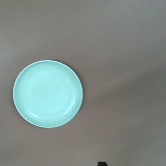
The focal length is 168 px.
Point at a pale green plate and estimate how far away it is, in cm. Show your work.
Position in the image: (48, 93)
Endpoints: (12, 93), (83, 93)
Apparent size = 83 - 12 = 71 px
Real size: about 20.1 cm
Depth = focal length * real size / apparent size = 168 * 20.1 / 71 = 47.6 cm
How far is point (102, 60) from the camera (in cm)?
48.0
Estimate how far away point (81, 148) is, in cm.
55.9
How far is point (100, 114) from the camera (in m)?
0.526
